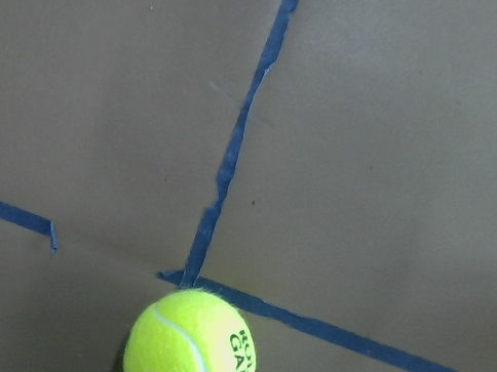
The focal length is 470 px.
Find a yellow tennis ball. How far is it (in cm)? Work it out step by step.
Pixel: (189, 354)
Edges: (124, 351), (255, 351)
Size in pixels = 255 - 124 = 131 px
Actual size: about 6.6 cm
Distance = focal length * actual size / size in pixels = 470 * 6.6 / 131 = 23.7 cm
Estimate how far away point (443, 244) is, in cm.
28.2
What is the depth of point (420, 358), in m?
0.28
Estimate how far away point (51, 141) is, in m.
0.30
